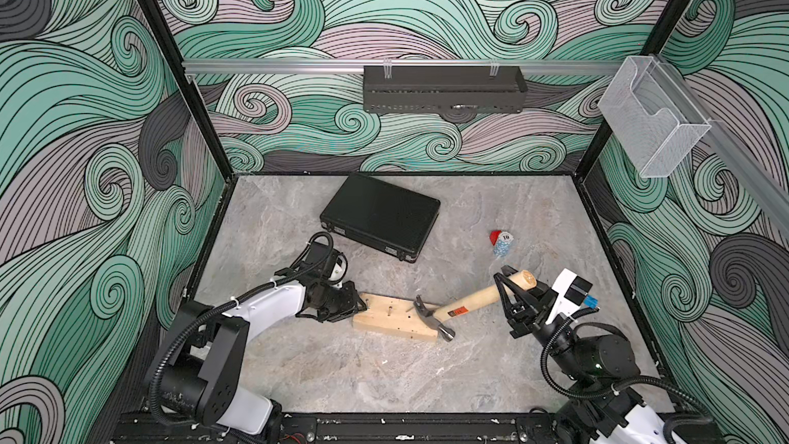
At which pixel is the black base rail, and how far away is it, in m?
(449, 437), 0.761 m
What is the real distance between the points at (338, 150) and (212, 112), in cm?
38.6
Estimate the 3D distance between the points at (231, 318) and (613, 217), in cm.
108.9
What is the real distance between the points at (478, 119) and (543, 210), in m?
0.341
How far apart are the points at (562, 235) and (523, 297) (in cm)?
55.8
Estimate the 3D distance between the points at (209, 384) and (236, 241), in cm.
68.1
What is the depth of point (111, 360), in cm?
75.6
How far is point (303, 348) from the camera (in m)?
0.873
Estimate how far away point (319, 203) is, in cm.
115.8
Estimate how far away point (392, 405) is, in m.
0.791
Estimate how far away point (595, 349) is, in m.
0.533
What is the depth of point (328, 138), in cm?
117.6
